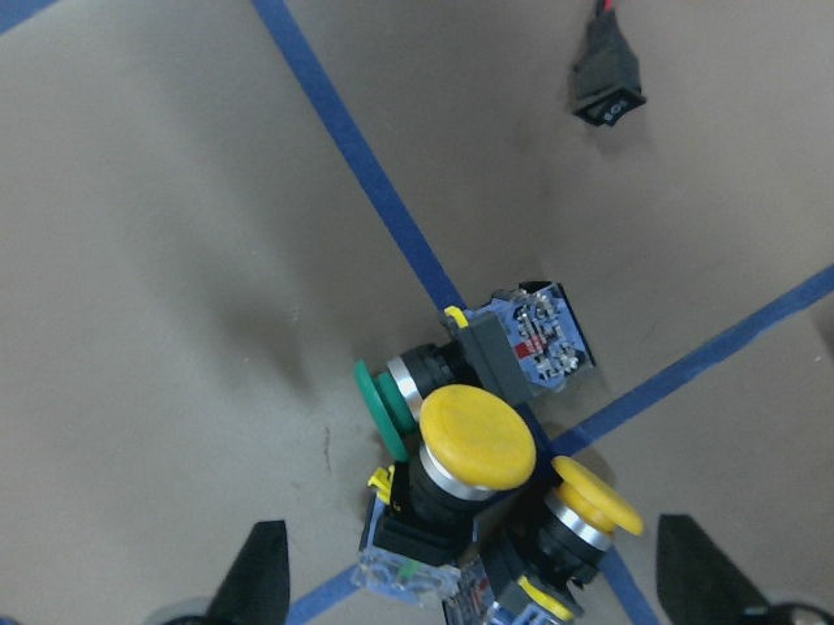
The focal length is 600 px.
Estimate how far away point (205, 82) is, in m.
0.213
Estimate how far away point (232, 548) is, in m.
0.231
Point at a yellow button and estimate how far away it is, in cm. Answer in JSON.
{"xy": [476, 435], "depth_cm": 18.2}
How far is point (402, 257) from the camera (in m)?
0.226
